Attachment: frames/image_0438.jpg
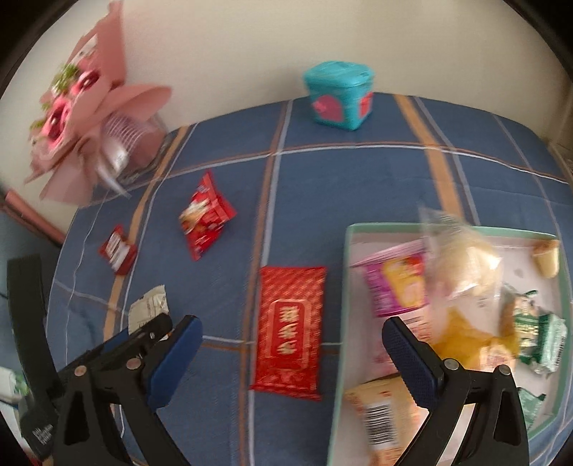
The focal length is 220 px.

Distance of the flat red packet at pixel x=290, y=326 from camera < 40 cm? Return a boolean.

true

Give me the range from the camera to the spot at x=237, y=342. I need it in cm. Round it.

19

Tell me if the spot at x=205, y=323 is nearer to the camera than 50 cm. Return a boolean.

true

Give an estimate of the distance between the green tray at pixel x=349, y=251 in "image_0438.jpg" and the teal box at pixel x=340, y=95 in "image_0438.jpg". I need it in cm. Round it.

20

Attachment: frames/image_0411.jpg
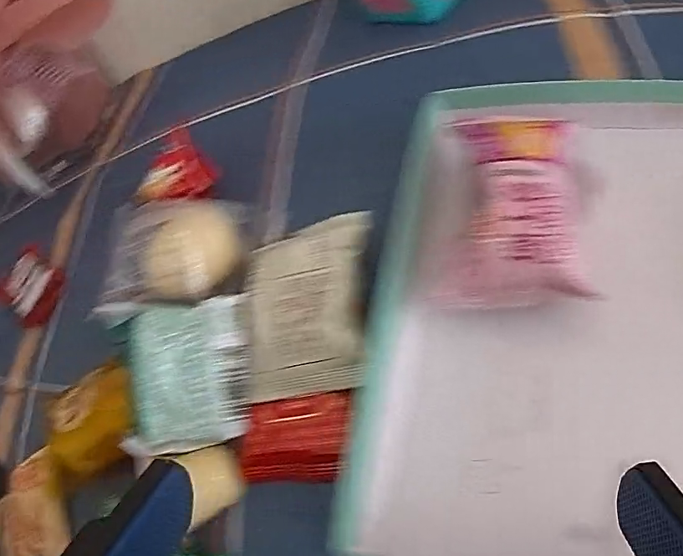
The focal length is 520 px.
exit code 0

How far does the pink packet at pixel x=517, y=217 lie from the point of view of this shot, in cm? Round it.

19

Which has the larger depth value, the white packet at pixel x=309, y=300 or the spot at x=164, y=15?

spot at x=164, y=15

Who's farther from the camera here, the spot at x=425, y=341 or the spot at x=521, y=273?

spot at x=425, y=341

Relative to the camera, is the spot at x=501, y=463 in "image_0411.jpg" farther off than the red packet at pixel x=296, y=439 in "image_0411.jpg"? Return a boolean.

false

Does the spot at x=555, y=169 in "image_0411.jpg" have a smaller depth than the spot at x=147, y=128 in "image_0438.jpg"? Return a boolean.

true

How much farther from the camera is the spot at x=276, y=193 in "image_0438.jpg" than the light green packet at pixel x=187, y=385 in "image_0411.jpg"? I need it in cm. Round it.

3

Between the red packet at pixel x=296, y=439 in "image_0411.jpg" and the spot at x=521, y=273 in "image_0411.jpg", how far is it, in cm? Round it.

12

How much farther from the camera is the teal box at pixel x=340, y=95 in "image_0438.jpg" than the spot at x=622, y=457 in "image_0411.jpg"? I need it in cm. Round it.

6

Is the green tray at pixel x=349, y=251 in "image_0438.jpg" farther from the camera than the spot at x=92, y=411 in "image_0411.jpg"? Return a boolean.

false

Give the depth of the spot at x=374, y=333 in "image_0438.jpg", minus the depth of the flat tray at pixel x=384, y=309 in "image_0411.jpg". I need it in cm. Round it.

-6

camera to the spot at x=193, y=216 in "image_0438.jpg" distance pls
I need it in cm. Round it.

21

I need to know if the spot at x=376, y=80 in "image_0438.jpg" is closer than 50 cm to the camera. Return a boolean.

true

